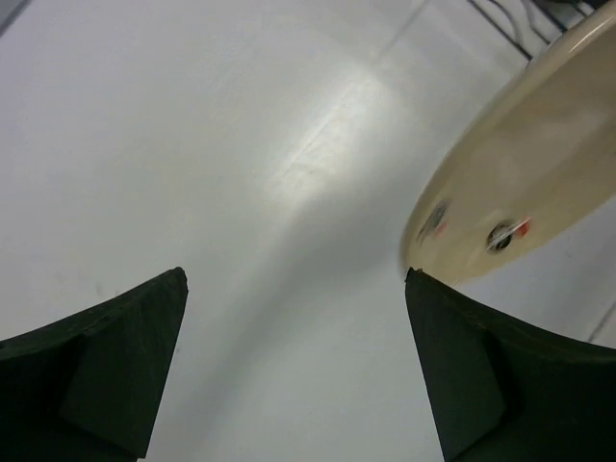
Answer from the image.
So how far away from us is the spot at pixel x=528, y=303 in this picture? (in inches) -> 17.1 in
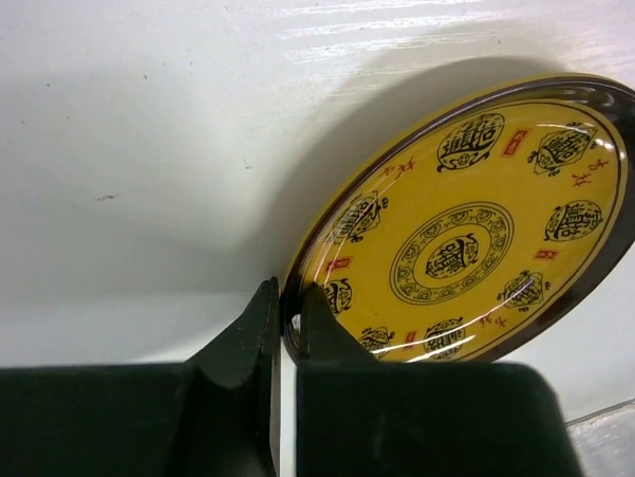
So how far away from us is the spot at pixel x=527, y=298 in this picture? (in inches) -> 7.1 in
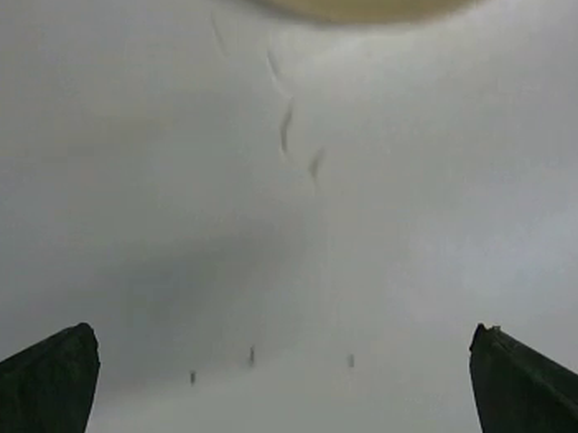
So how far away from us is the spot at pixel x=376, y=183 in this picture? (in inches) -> 9.4 in
